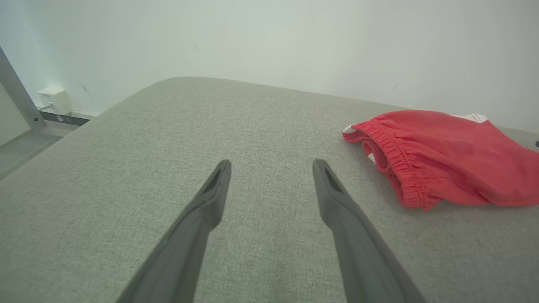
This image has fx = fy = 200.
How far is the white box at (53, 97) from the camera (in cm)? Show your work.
Real span ≈ 9.9 cm
Edge pixels: (49, 88), (62, 114)
Apparent span = √((62 − 49)² + (114 − 88)²) = 29 px
Depth = focal length × real span / apparent span = 200 × 9.9 / 29 = 68.3 cm
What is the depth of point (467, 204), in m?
0.190
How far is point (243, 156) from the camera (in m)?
0.237
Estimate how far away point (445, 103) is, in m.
0.570
